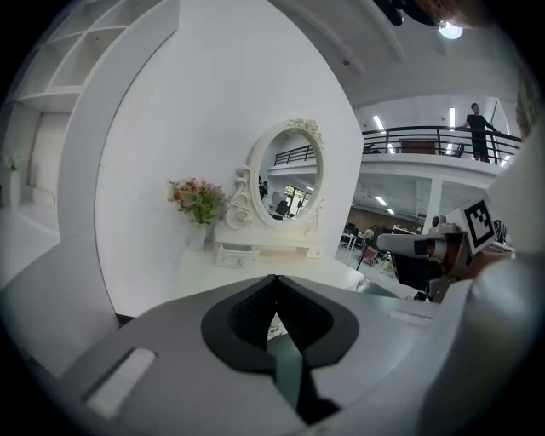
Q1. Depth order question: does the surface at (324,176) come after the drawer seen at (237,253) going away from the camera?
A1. yes

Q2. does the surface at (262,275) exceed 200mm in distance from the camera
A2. yes

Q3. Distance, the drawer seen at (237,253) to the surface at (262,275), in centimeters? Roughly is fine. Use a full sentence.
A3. In the real scene, the drawer seen at (237,253) and the surface at (262,275) are separated by 13cm, point to point.

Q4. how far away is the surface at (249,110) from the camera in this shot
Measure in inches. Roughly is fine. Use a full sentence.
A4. The surface at (249,110) has a depth from the camera of 22in.

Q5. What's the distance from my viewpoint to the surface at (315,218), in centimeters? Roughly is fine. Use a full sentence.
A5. From the viewpoint of this photo, the surface at (315,218) is 90cm away.

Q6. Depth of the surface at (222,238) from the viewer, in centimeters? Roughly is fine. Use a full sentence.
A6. From the viewpoint of this photo, the surface at (222,238) is 52cm away.

